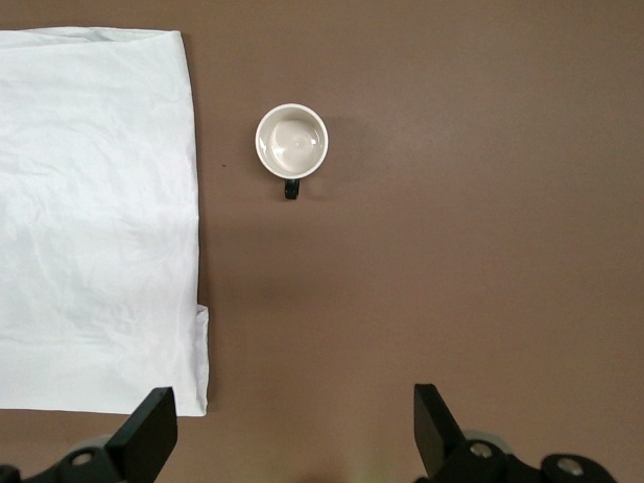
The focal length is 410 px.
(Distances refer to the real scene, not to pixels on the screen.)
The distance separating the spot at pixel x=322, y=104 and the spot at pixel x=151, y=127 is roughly 25.7 cm.
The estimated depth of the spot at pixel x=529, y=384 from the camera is 65.7 cm.
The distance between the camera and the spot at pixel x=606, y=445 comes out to 67.0 cm.
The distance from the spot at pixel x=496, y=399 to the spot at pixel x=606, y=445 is 20.7 cm.
